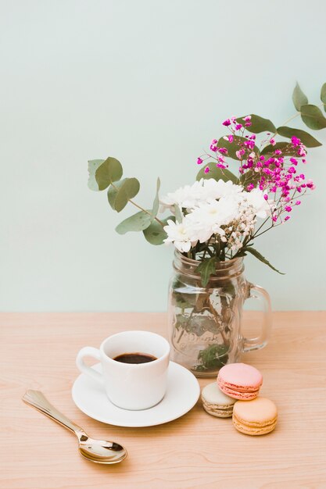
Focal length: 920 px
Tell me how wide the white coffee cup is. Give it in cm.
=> 7.9
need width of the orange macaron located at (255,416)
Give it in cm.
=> 4.4
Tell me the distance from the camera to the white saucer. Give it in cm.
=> 91.5
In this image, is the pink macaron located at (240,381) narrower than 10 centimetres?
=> Yes
